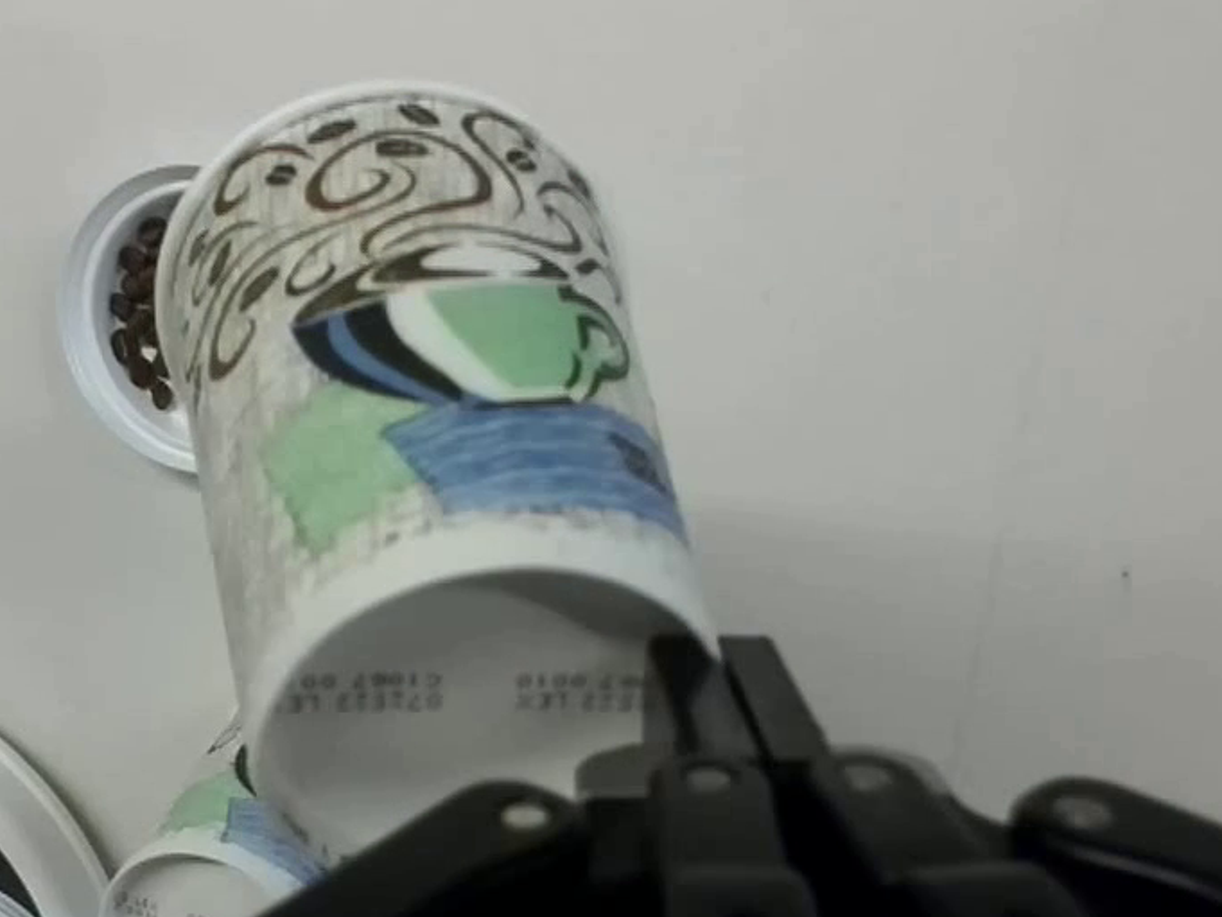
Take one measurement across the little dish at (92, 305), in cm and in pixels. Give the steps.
Actual size ≈ 8.2 cm
Edges: (127, 445), (128, 179)
Size in the image = √((128 - 127)² + (445 - 179)²) = 266 px
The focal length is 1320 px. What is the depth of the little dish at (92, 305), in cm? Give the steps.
Depth = focal length × actual size / size in the image = 1320 × 8.2 / 266 = 40.7 cm
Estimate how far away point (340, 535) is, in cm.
15.9
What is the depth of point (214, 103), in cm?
40.2
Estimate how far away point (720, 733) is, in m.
0.141
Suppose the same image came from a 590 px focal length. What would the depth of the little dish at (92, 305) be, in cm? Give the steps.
Depth = focal length × actual size / size in the image = 590 × 8.2 / 266 = 18.2 cm
